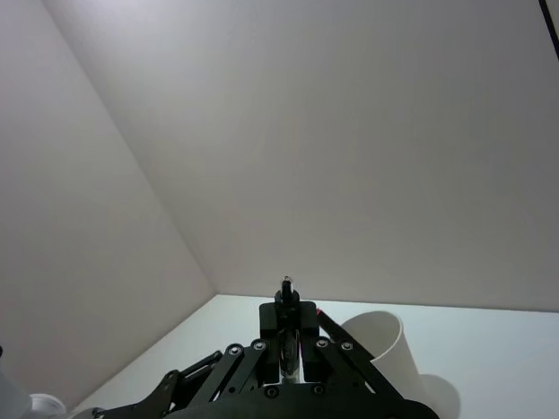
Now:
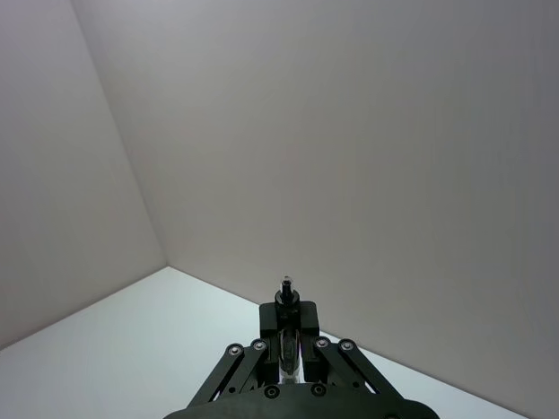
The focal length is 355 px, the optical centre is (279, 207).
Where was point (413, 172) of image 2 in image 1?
[394, 139]
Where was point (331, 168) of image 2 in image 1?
[333, 157]
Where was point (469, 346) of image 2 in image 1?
[481, 267]
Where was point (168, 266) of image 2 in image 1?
[217, 293]
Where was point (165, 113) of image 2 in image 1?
[189, 157]
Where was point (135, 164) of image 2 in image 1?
[170, 210]
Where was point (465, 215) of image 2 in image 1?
[441, 159]
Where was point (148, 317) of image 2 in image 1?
[211, 335]
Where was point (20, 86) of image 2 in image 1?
[69, 166]
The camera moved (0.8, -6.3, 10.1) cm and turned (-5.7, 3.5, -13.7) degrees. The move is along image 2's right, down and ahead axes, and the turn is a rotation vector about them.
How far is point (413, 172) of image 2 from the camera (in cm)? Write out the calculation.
Same point in image 1: (394, 139)
Lens distortion: small
With the camera's turn undone = (394, 139) rotated by (5.7, -3.5, 13.7) degrees = (390, 131)
Shift in y = 131 - 172 = -41 px
Pixels from centre = 131 - 207 = -76 px
Depth = (focal length × move down - pixels from centre × move ahead) / shift = (355 × (-6.3) - (-76) × 10.1) / (-41) = (-2236.5 - (-767.6)) / (-41) = -1468.9 / (-41) = 35.8 cm
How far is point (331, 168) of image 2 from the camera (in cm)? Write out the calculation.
Same point in image 1: (333, 157)
Lens distortion: small
With the camera's turn undone = (333, 157) rotated by (5.7, -3.5, 13.7) degrees = (327, 133)
Shift in y = 133 - 168 = -35 px
Pixels from centre = 133 - 207 = -74 px
Depth = (focal length × move down - pixels from centre × move ahead) / shift = (355 × (-6.3) - (-74) × 10.1) / (-35) = (-2236.5 - (-747.4)) / (-35) = -1489.1 / (-35) = 42.5 cm
